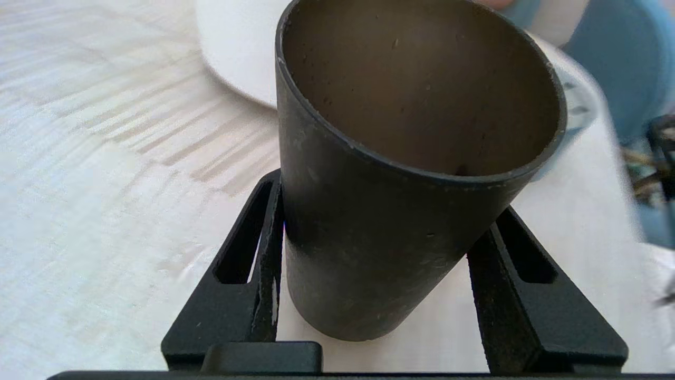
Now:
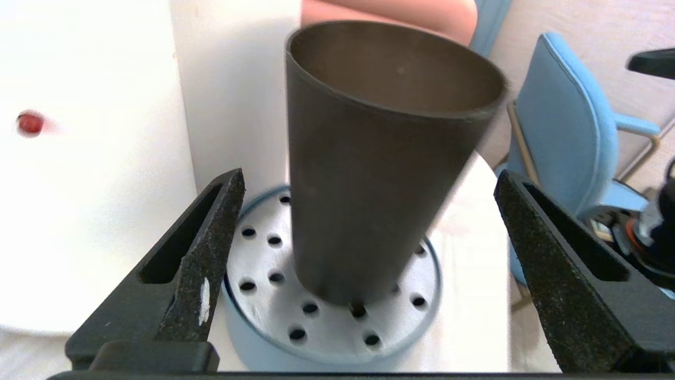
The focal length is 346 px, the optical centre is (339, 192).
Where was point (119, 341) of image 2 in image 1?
on the gripper
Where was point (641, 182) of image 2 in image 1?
out of view
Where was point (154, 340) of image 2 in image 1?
on the gripper
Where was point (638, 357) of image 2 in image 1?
on the gripper
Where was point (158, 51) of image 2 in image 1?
out of view
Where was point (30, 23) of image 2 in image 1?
out of view
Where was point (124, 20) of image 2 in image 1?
out of view
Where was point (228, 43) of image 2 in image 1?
out of view
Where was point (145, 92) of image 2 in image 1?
out of view
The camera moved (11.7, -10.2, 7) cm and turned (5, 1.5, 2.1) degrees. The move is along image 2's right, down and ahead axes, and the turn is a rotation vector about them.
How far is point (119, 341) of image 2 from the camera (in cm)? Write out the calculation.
In image 1: it moves with the camera, so can't triangulate
Depth by eye ≈ 6.3 cm
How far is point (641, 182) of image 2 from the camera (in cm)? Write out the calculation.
In image 1: out of view, so can't triangulate
Depth by eye ≈ 115.9 cm
